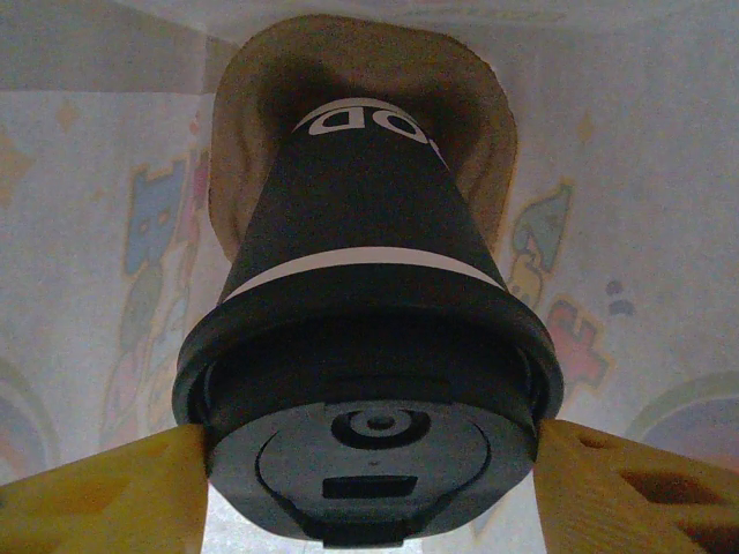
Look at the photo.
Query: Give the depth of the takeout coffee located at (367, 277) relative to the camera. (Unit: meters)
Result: 0.080 meters
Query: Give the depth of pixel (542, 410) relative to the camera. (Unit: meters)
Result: 0.093 meters
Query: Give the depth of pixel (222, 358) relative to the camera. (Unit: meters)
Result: 0.088 meters
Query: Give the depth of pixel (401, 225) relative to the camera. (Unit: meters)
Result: 0.095 meters
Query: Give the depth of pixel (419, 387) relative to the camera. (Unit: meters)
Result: 0.072 meters
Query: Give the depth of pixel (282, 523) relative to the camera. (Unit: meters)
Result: 0.106 meters
